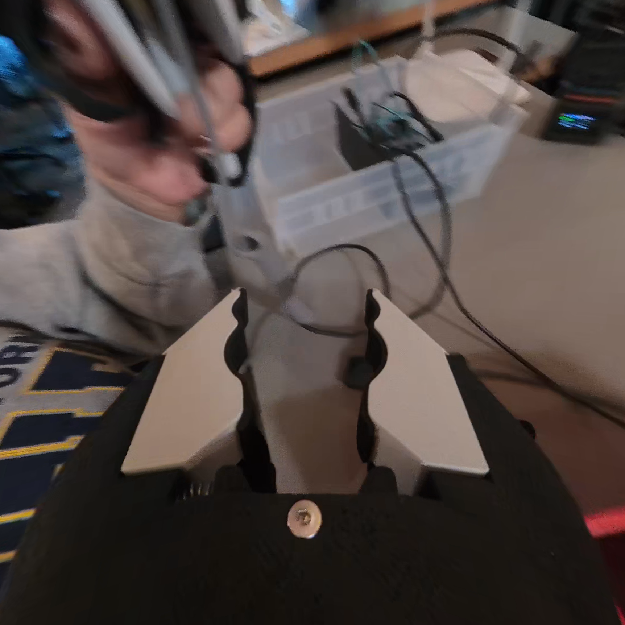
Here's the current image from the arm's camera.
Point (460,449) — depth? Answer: 6.5 cm
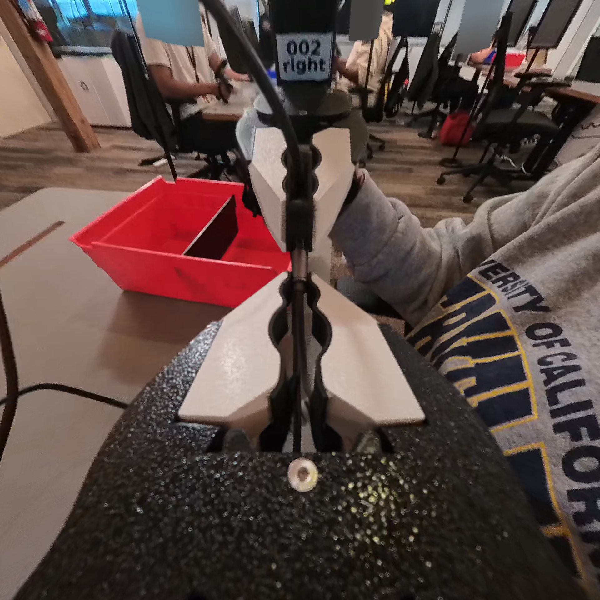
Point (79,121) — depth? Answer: 271.9 cm
